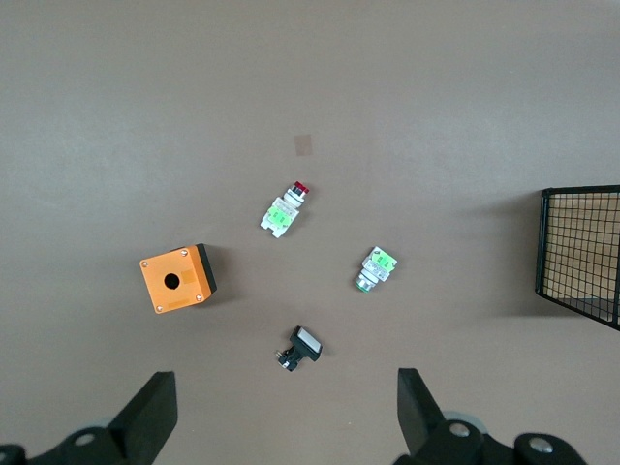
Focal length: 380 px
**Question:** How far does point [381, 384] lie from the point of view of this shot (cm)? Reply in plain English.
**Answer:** In camera coordinates, point [381, 384] has a depth of 57.9 cm.

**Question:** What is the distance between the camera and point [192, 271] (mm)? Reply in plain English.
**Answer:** From where the picture was taken, point [192, 271] is about 504 mm away.

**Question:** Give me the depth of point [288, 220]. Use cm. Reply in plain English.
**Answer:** Relative to the camera, point [288, 220] sits at a depth of 53.0 cm.

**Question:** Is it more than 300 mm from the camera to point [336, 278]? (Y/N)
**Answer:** Y

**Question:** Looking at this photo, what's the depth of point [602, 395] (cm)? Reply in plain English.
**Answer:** The depth of point [602, 395] is 56.9 cm.

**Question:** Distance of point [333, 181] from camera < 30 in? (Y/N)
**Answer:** Y

